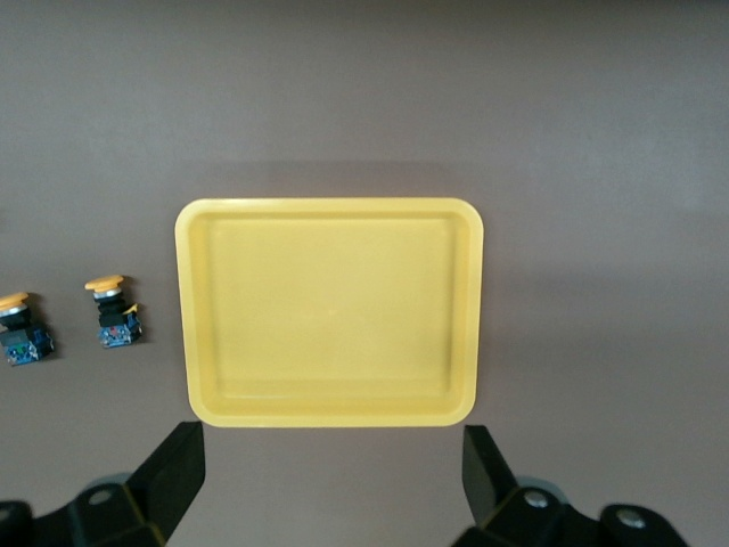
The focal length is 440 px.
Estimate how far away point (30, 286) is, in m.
0.518
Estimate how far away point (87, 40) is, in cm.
46.7
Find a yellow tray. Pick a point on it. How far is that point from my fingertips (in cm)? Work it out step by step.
Where the fingertips would meet: at (338, 435), depth ≈ 16.4 cm
Yellow tray: at (330, 310), depth ≈ 52.1 cm
Ahead = object depth - fingertip depth = 52.1 - 16.4 = 35.7 cm
Right of the fingertips ≈ -3.2 cm
Down from the fingertips ≈ -1.8 cm
Total distance = sqrt(ahead^2 + right^2 + down^2) = sqrt(35.7^2 + (-3.2)^2 + (-1.8)^2) = 35.9 cm
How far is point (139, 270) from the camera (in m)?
0.514
